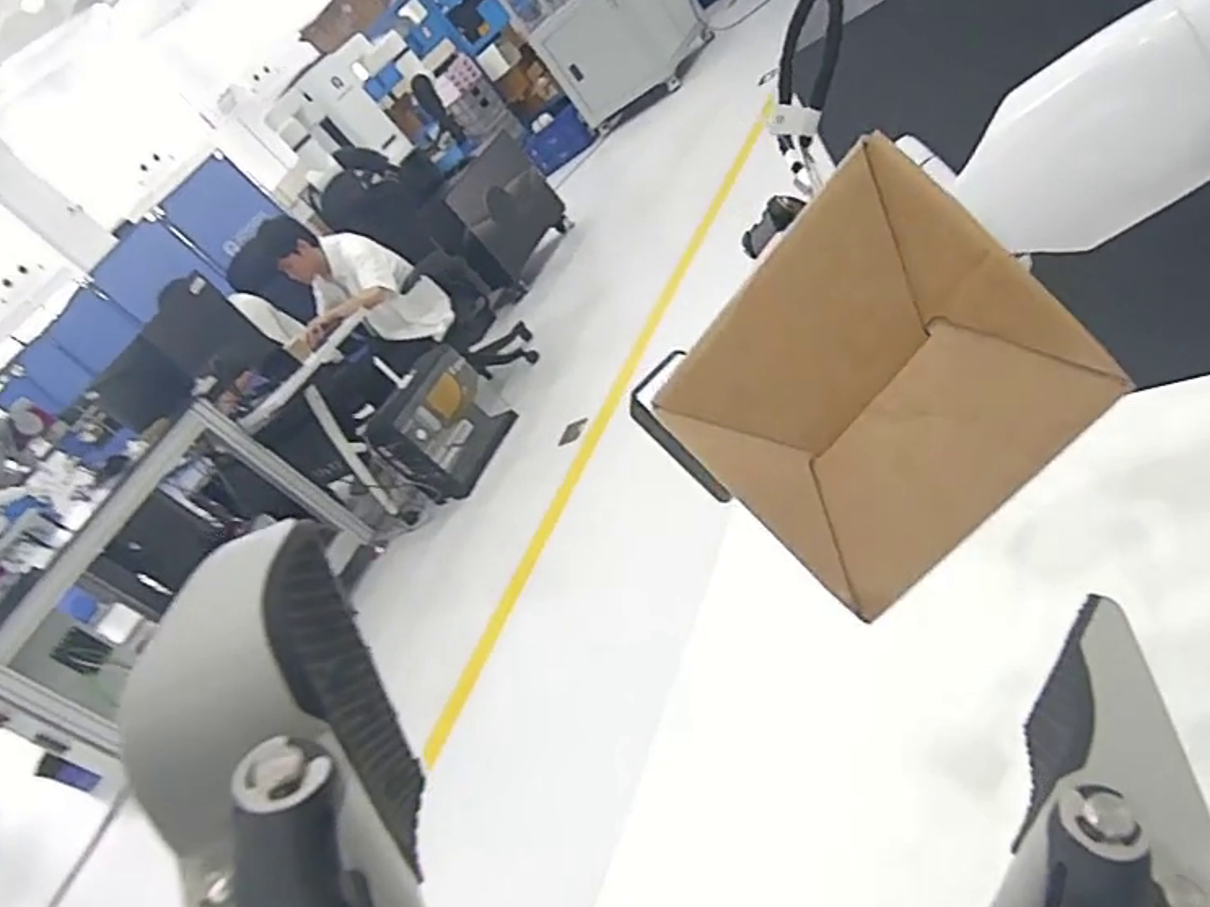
How broad is the carton?
85 millimetres
How much distance separates the camera from the carton?
195 millimetres
